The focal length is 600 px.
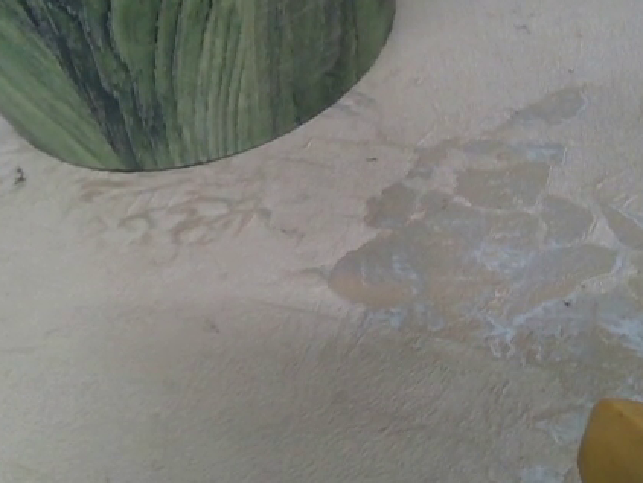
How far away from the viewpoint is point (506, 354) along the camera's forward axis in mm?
165

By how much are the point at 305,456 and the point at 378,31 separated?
0.157 metres

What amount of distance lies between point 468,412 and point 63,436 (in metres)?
0.110

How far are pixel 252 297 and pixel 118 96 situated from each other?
7.6 cm

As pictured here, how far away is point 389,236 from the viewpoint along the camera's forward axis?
0.191m

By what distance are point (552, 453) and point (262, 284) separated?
0.090 metres

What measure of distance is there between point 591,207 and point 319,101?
9.8 cm

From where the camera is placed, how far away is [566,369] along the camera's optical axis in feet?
0.528

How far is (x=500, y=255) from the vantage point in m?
0.183

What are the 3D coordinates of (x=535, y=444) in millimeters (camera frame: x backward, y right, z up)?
(-151, 52, -49)

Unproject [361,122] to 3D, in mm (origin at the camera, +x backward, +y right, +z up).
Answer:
(-221, 15, 44)

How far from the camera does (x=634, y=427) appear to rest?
0.279 feet

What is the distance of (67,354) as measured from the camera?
0.587 feet

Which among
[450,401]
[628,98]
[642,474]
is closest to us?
[642,474]

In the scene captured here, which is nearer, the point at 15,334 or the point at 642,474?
the point at 642,474

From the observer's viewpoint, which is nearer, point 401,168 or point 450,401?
point 450,401

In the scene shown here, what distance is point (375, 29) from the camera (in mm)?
227

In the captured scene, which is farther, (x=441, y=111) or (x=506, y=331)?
(x=441, y=111)

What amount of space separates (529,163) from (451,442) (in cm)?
9.6

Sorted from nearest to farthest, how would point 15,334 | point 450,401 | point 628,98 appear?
point 450,401 → point 15,334 → point 628,98

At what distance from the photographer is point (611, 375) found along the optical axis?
0.159 meters

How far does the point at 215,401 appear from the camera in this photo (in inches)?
6.53

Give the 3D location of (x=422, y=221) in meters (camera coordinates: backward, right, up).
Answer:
(-0.193, 0.032, 0.006)
